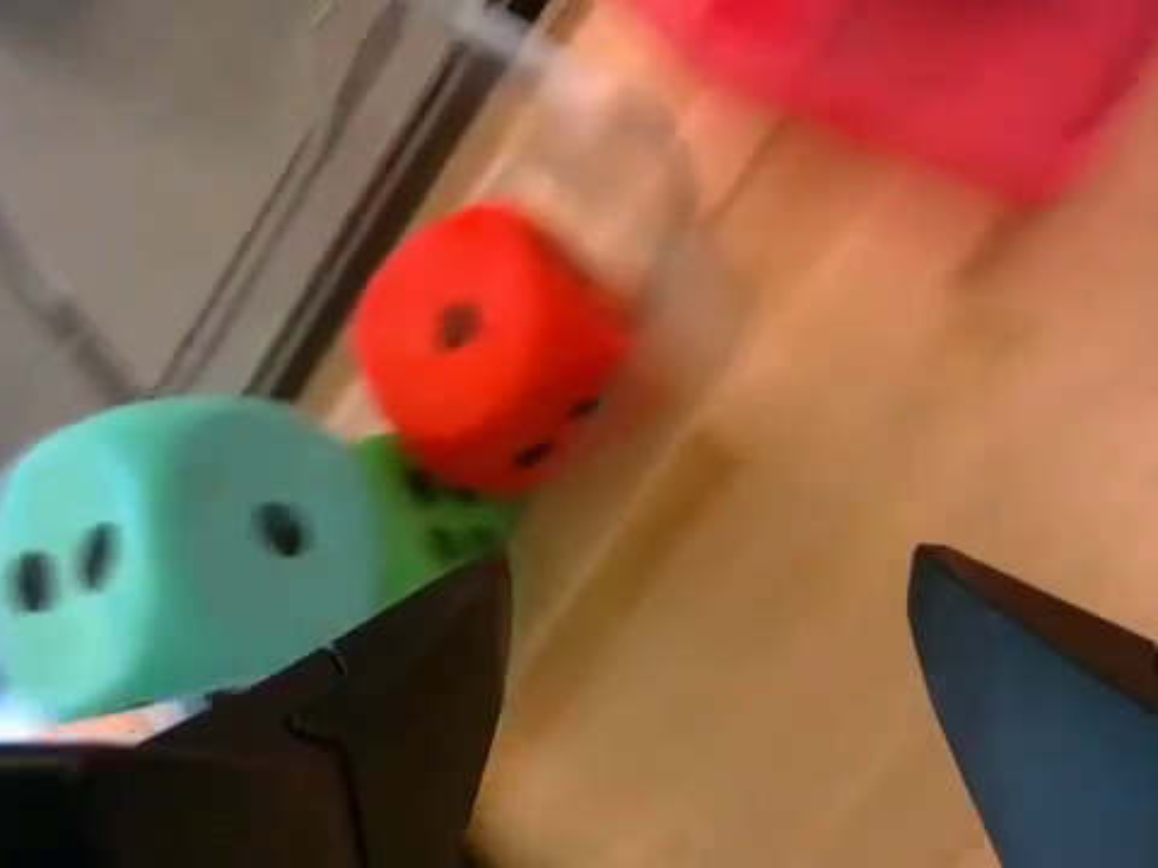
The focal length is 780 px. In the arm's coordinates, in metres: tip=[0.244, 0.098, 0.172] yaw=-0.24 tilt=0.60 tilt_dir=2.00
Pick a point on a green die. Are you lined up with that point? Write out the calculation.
Green die: at (433, 512)
Where the gripper would land if it went straight down: (878, 545)
Offset right in the image ≈ -0.152 m
Offset up in the image ≈ 0.013 m
Image right, in the arm's axes = (cos(yaw), sin(yaw)) = (cos(-0.24), sin(-0.24)) = (0.971, -0.238)
Image up, in the arm's axes = (-sin(yaw), cos(yaw)) = (0.238, 0.971)
Move = offset right × image right + offset up × image up = -0.152 × (0.971, -0.238) + 0.013 × (0.238, 0.971) = (-0.144, 0.049) m
Target = tip + move = (0.244, 0.098) + (-0.144, 0.049) = (0.100, 0.147) m
Distance to move = √((-0.144)² + 0.049²) = 0.152 m
Lined up (within 0.02 m)? 0.152 ≥ 0.02, so no
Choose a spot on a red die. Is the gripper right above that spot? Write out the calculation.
Red die: at (488, 343)
Where the gripper would land if it went straight down: (878, 545)
Offset right in the image ≈ -0.111 m
Offset up in the image ≈ 0.067 m
Image right, in the arm's axes = (cos(yaw), sin(yaw)) = (cos(-0.24), sin(-0.24)) = (0.971, -0.238)
Image up, in the arm's axes = (-sin(yaw), cos(yaw)) = (0.238, 0.971)
Move = offset right × image right + offset up × image up = -0.111 × (0.971, -0.238) + 0.067 × (0.238, 0.971) = (-0.092, 0.091) m
Target = tip + move = (0.244, 0.098) + (-0.092, 0.091) = (0.152, 0.189) m
Distance to move = √((-0.092)² + 0.091²) = 0.129 m
Lined up (within 0.02 m)? 0.129 ≥ 0.02, so no
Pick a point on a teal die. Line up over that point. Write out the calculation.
Teal die: at (191, 555)
Where the gripper would land if it went straight down: (878, 545)
Offset right in the image ≈ -0.158 m
Offset up in the image ≈ 0.001 m
Image right, in the arm's axes = (cos(yaw), sin(yaw)) = (cos(-0.24), sin(-0.24)) = (0.971, -0.238)
Image up, in the arm's axes = (-sin(yaw), cos(yaw)) = (0.238, 0.971)
Move = offset right × image right + offset up × image up = -0.158 × (0.971, -0.238) + 0.001 × (0.238, 0.971) = (-0.153, 0.039) m
Target = tip + move = (0.244, 0.098) + (-0.153, 0.039) = (0.091, 0.137) m
Distance to move = √((-0.153)² + 0.039²) = 0.158 m
Lined up before moving (within 0.02 m)? 0.158 ≥ 0.02, so no
